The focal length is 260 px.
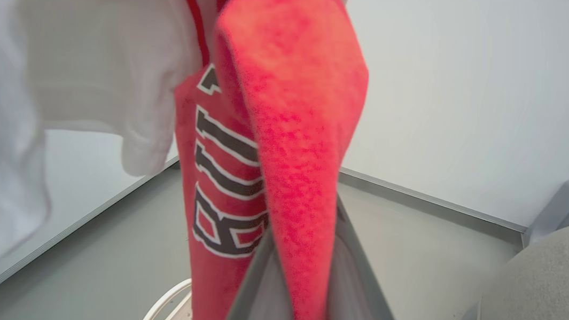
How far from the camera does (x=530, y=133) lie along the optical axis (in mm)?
453

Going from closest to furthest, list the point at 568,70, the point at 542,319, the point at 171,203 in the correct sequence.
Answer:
the point at 542,319, the point at 568,70, the point at 171,203

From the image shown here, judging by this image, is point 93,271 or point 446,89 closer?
point 446,89

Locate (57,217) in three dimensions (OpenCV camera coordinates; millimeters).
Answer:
(-474, 121, 560)

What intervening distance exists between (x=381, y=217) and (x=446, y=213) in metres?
0.183

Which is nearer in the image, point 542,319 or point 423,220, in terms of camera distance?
point 542,319

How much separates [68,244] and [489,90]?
98.3 centimetres

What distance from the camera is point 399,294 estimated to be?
20.50 inches

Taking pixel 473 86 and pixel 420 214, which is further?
pixel 420 214

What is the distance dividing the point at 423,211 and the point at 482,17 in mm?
478

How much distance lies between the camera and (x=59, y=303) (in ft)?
1.766

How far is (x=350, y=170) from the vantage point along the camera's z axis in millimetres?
714

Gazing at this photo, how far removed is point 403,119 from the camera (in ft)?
1.855

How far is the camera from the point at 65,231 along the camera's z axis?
1.916 ft

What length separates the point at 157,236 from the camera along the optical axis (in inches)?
26.12

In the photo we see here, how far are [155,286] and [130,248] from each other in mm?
134

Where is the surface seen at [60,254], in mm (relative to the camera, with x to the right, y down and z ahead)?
(-528, 221, 628)

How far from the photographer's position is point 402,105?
552 millimetres

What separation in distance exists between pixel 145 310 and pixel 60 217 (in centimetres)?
26.8

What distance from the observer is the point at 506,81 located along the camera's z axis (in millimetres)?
433

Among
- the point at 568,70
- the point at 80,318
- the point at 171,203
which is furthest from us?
the point at 171,203

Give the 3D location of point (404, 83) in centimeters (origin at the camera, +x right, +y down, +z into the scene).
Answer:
(24.9, -15.9, 52.5)

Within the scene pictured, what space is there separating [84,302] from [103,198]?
21.9cm
